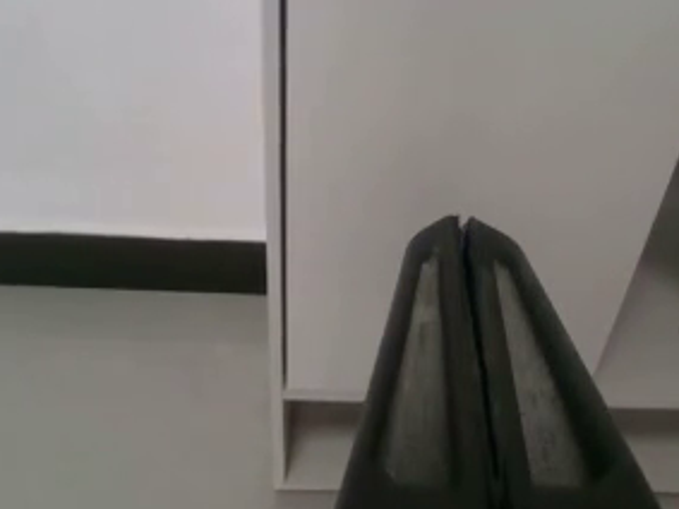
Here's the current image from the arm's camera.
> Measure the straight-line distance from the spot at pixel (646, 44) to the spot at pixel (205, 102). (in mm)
Estimated: 394 mm.
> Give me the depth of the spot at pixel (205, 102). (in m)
Around 0.667 m.
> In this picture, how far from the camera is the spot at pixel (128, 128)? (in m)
The spot at pixel (128, 128) sits about 0.683 m away.
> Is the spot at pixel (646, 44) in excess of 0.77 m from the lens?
no
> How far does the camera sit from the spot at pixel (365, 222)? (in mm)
About 431 mm.
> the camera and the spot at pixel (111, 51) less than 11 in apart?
no
